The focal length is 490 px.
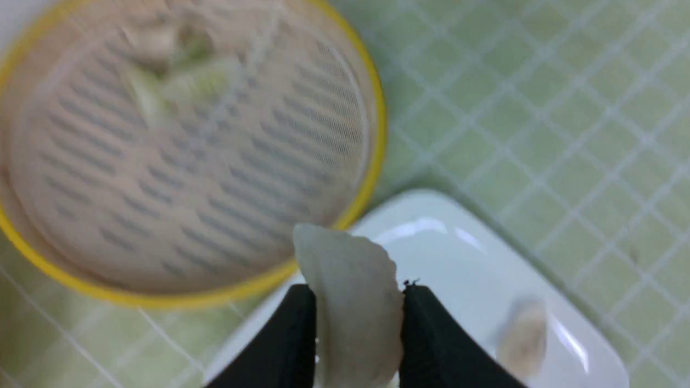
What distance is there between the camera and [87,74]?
35.7cm

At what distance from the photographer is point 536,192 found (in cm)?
38.7

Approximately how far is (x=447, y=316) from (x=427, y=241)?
0.893 ft

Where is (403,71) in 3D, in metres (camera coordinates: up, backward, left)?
(0.100, -0.404, -0.048)

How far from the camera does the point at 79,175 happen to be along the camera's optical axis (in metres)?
0.340

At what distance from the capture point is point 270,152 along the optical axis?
1.169ft

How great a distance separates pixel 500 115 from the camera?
0.399 m

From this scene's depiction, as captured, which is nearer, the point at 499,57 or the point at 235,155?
the point at 235,155

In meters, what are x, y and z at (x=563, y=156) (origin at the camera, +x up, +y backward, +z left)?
(0.030, -0.395, -0.174)

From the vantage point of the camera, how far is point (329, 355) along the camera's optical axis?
0.112m

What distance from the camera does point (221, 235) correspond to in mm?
341

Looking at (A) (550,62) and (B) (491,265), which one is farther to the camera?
(A) (550,62)

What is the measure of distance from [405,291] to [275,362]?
42 millimetres

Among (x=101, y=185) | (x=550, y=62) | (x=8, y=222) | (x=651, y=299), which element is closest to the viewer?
(x=8, y=222)

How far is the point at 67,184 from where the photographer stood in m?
0.335

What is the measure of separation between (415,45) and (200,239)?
231mm

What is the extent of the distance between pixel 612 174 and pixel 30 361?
17.75 inches

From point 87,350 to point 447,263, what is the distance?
0.857ft

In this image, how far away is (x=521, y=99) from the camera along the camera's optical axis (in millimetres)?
403

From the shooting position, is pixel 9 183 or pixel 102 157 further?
pixel 102 157

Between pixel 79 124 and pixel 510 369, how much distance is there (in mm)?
345

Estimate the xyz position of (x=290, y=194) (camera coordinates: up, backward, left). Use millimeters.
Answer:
(0, -351, 38)

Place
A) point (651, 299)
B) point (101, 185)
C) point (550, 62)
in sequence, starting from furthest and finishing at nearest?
point (550, 62)
point (651, 299)
point (101, 185)
